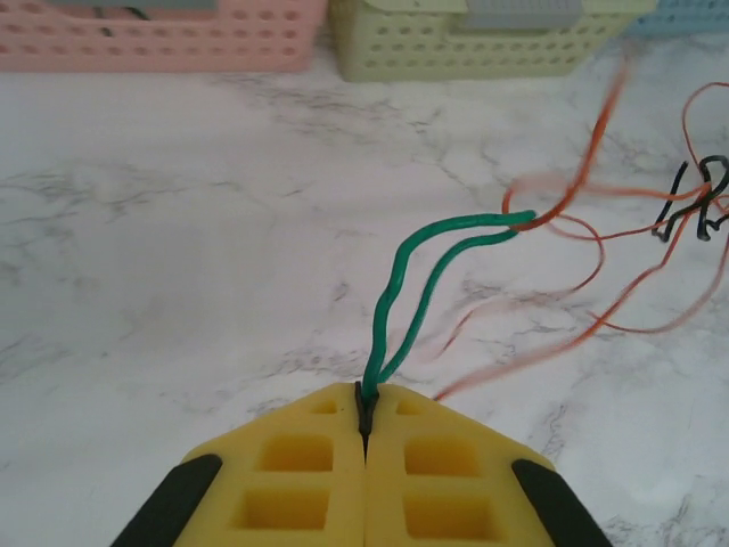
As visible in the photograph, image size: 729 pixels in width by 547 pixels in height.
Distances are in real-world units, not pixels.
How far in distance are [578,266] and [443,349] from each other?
123mm

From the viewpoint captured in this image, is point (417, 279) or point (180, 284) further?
point (417, 279)

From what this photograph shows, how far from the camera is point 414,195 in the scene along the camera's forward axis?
11.99 inches

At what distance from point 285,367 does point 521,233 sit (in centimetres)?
18.6

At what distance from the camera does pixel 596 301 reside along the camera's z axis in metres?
0.31

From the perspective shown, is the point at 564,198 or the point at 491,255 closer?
the point at 491,255

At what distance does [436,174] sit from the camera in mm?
313

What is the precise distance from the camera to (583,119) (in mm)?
357

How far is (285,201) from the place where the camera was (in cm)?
28.3

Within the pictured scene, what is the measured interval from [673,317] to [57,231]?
16.27 inches

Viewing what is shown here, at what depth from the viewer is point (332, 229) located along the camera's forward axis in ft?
0.94

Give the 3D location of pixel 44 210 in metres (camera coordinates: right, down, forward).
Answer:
(-0.181, -0.036, 0.251)

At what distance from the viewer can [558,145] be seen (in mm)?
344

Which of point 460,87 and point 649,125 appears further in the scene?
point 649,125

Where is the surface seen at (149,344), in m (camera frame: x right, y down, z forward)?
(-0.117, 0.040, 0.244)

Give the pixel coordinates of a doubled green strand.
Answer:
[396,274]

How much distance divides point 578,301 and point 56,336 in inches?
12.76

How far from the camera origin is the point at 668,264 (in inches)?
13.21
